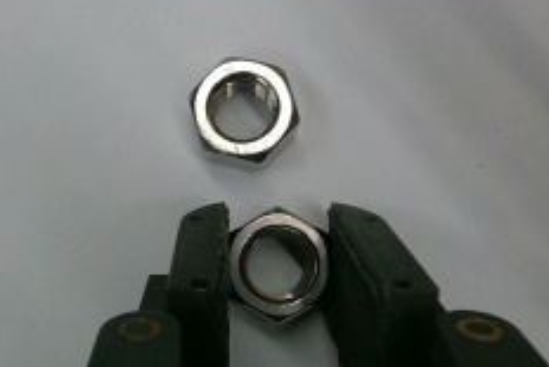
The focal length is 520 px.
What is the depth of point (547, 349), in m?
0.109
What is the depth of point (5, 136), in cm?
11.9
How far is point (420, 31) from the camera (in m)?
0.118
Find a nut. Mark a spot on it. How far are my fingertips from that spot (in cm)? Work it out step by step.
Where the fingertips would meet: pixel (273, 245), depth ≈ 11.2 cm
Nut: pixel (242, 76), depth ≈ 11.0 cm
Forward = object depth − fingertip depth = 11.0 − 11.2 = -0.2 cm
Right of the fingertips ≈ -0.7 cm
Down from the fingertips ≈ -3.6 cm
Distance = √(forward² + right² + down²) = √((-0.2)² + (-0.7)² + (-3.6)²) = 3.7 cm
